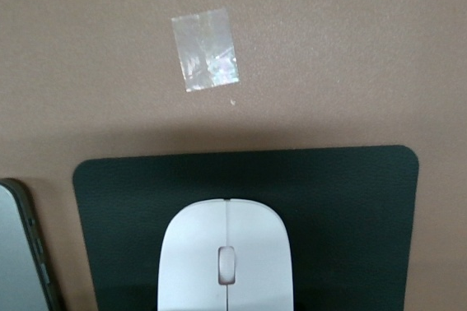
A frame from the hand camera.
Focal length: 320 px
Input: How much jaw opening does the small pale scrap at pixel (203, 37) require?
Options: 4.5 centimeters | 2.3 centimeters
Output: 2.3 centimeters
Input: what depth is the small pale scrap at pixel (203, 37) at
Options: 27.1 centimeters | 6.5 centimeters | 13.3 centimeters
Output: 13.3 centimeters
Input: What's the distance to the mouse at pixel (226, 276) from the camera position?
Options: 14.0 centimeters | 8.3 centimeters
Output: 14.0 centimeters
